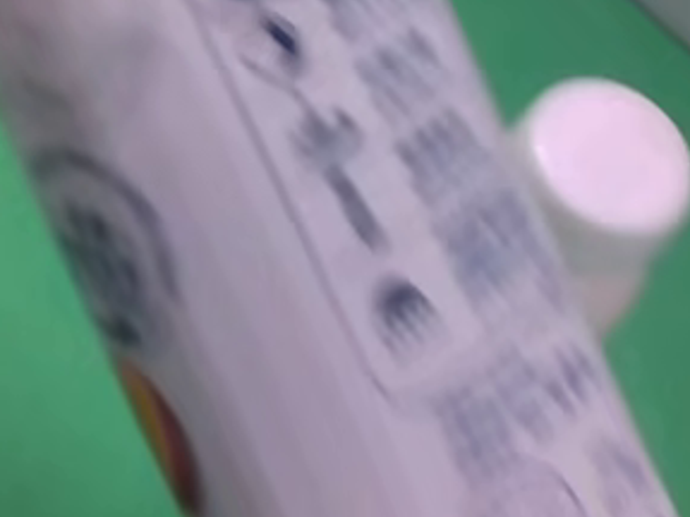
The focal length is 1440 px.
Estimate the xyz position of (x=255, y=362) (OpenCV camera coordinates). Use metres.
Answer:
(-0.010, 0.011, 0.156)

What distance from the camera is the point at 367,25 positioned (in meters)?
0.157

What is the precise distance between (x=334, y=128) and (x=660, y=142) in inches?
6.72

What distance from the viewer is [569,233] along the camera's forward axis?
0.993 ft

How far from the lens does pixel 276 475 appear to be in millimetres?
159

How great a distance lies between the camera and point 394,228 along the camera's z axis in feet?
0.517

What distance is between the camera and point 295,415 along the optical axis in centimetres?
15.7

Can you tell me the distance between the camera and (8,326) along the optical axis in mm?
413

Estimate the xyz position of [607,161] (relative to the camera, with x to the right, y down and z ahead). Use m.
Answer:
(0.055, -0.020, 0.305)

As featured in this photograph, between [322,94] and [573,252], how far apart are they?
162mm

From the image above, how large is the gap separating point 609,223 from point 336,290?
0.504ft

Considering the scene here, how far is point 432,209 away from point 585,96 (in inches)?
6.31

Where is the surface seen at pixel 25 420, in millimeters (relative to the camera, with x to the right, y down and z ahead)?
(-89, 45, 403)

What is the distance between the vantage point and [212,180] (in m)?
0.152

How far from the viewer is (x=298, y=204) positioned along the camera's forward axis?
0.154 metres

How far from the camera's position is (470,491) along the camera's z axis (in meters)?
0.162

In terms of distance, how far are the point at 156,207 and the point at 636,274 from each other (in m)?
0.190
